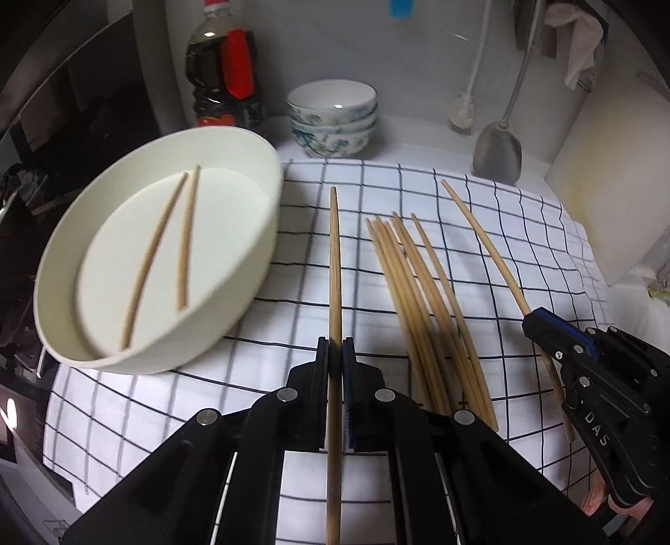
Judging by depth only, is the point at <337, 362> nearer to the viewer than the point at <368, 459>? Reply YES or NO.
YES

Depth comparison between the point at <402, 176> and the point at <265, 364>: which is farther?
The point at <402, 176>

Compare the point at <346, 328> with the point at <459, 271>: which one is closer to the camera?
The point at <346, 328>

